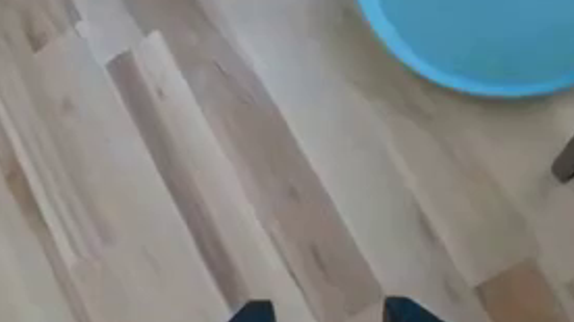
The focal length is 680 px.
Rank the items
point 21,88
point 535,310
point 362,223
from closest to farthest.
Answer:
point 535,310, point 362,223, point 21,88

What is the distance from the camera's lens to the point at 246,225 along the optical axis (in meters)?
0.421

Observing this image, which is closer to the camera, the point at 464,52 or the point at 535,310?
the point at 535,310

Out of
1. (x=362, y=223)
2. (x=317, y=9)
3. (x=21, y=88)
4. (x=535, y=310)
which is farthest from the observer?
(x=21, y=88)

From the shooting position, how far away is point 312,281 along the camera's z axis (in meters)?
0.404

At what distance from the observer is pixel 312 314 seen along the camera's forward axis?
0.400 m

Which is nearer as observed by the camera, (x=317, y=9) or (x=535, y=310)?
(x=535, y=310)

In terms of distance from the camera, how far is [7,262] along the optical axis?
0.458 metres

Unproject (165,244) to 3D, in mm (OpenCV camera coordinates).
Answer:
(-79, 54, 432)

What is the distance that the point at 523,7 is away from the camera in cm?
40.4

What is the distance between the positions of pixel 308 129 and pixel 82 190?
0.528ft

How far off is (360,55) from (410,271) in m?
0.136

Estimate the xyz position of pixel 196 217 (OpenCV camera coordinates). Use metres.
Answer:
(-0.058, 0.037, 0.430)

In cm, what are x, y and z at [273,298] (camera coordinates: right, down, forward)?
(-0.9, 8.4, 40.8)

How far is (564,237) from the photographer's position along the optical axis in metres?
0.375

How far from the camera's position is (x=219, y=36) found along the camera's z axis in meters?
0.451

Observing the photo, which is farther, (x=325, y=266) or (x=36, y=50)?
(x=36, y=50)

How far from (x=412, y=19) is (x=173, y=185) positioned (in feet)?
0.598

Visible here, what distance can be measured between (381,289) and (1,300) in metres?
0.261

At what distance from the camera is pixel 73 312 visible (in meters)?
0.438

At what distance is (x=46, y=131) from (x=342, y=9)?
219 millimetres

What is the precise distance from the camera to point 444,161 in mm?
400

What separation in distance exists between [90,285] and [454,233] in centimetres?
23.6
